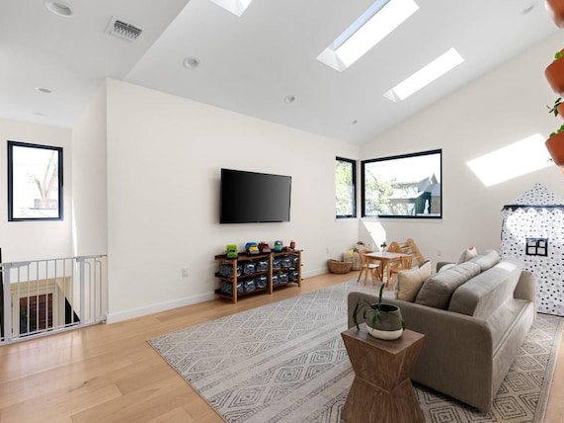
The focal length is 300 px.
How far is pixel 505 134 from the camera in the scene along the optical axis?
4.81 m

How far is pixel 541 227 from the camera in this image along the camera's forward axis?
3979mm

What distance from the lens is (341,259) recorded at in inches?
250

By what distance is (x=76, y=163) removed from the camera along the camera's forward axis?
5265 millimetres

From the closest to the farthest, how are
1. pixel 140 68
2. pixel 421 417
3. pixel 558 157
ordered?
pixel 558 157 → pixel 421 417 → pixel 140 68

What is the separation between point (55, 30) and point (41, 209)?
397cm

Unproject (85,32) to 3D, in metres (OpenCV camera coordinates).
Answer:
(-1.78, -1.62, 2.73)

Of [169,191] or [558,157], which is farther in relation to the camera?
[169,191]

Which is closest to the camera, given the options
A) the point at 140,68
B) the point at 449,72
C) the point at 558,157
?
the point at 558,157

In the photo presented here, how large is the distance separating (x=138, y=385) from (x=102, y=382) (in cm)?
30

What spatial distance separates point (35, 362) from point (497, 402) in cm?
364

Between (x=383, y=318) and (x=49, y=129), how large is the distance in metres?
6.48

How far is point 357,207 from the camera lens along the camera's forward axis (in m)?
6.91

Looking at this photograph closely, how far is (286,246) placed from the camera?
17.4 feet

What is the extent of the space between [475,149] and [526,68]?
1360 millimetres

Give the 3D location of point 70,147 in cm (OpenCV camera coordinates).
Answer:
(-399, -120, 572)

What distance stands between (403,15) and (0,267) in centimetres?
528

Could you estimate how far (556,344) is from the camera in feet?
9.36

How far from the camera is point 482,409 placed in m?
1.86

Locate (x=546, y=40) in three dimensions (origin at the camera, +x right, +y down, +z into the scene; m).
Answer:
(4.02, -2.60, 4.49)

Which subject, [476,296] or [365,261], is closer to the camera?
[476,296]

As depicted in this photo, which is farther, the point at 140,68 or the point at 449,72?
the point at 449,72

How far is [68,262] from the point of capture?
582cm
